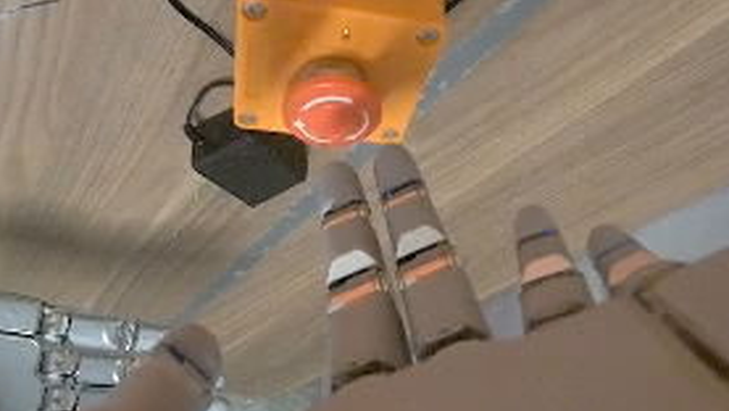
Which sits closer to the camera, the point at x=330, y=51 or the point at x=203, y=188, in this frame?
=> The point at x=330, y=51
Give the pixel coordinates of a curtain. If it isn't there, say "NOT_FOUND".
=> NOT_FOUND
